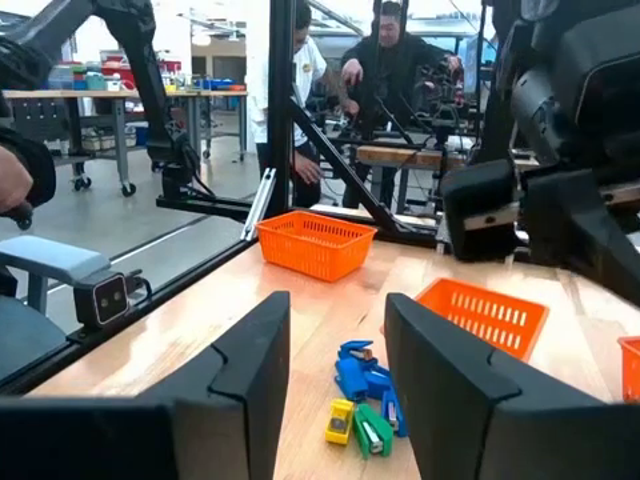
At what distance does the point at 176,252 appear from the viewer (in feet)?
8.059

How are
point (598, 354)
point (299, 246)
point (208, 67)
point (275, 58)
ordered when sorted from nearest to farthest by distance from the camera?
1. point (598, 354)
2. point (299, 246)
3. point (275, 58)
4. point (208, 67)

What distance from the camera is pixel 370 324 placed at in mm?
497

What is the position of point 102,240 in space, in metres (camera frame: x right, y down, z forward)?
(-1.262, 0.004, 2.447)

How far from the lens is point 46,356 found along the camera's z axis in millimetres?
397

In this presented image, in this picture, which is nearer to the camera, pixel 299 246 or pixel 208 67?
pixel 299 246

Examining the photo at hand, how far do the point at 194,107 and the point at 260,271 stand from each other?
3.291 meters

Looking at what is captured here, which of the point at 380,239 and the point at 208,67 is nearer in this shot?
the point at 380,239

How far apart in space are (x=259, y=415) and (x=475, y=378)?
3.3cm

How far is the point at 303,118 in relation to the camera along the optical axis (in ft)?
2.619

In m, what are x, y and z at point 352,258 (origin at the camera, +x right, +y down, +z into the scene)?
(0.046, 0.026, 0.621)

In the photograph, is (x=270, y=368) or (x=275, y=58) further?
(x=275, y=58)

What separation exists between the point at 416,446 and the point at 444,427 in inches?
0.68

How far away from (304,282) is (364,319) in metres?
0.120

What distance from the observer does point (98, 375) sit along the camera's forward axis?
383 millimetres

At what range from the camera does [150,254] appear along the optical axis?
2.407 meters

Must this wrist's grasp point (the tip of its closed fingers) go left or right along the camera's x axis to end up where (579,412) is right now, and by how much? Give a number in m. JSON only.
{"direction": "right", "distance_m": 0.021}

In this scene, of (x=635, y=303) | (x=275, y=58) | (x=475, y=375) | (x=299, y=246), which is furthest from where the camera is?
(x=275, y=58)

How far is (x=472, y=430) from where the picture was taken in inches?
2.54

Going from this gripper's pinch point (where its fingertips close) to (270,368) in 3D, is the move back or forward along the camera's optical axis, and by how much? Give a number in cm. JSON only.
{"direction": "back", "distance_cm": 3.7}

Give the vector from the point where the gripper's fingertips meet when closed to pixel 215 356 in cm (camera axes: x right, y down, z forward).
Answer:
(-2.3, 0.0, -4.1)

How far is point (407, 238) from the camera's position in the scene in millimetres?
773

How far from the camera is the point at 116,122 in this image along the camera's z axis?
3219 millimetres

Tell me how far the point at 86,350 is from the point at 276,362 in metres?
0.413

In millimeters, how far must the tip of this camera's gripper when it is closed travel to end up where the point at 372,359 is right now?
324

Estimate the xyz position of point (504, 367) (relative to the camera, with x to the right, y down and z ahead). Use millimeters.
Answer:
(29, 20, 69)

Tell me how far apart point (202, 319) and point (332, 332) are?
5.87 inches
